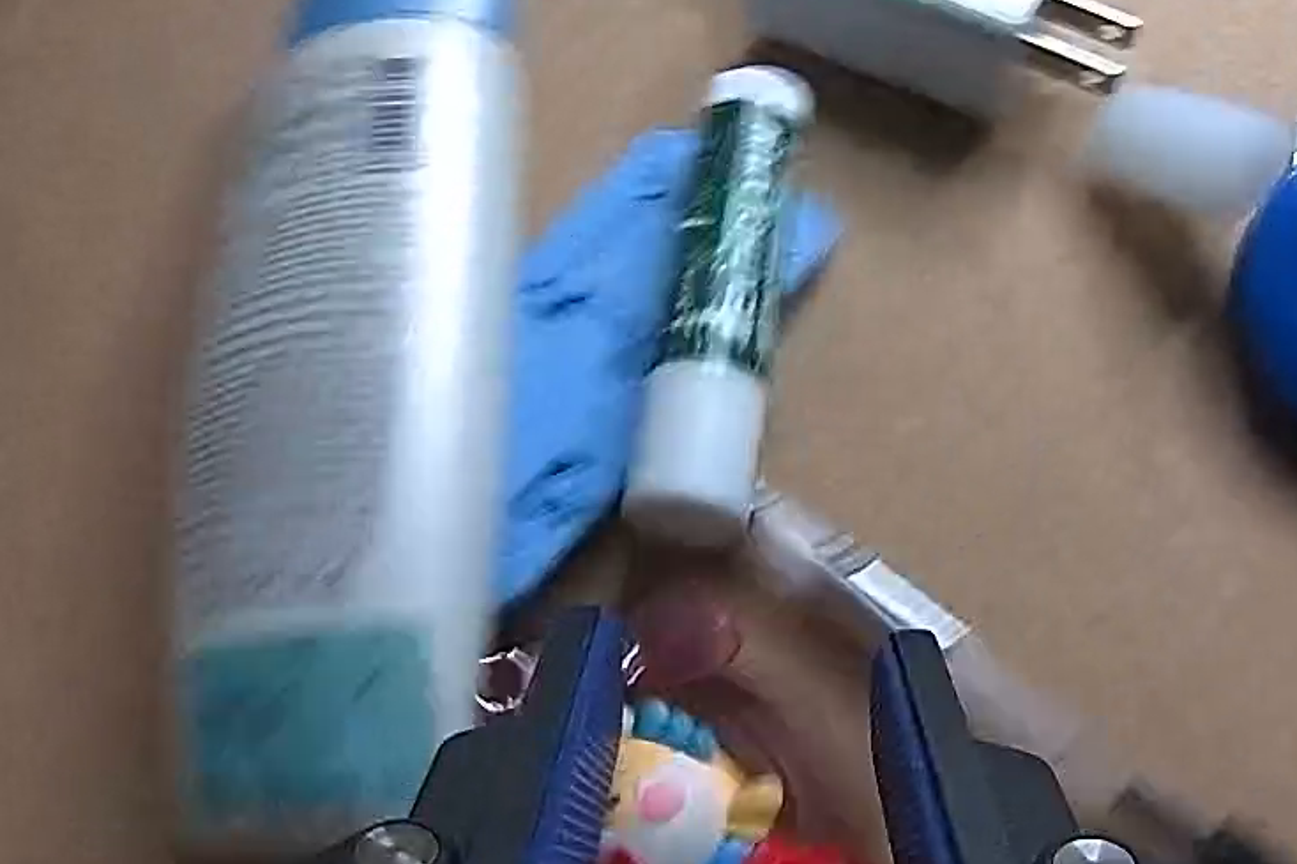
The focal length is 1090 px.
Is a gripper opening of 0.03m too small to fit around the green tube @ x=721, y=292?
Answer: no
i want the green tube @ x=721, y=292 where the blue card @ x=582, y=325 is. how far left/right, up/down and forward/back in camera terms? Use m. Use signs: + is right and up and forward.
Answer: (-0.021, -0.004, 0.010)
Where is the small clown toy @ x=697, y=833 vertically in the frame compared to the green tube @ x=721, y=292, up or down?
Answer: down
